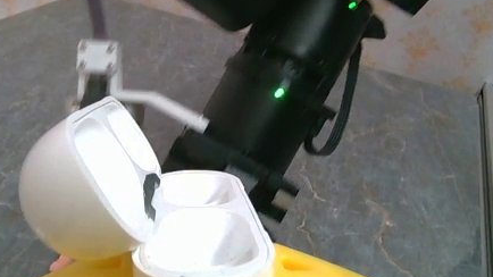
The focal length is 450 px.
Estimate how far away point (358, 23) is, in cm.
23.1
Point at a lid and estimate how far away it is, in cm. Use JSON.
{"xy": [91, 174], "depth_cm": 5.7}
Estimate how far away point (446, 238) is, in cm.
38.3
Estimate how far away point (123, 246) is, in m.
0.06
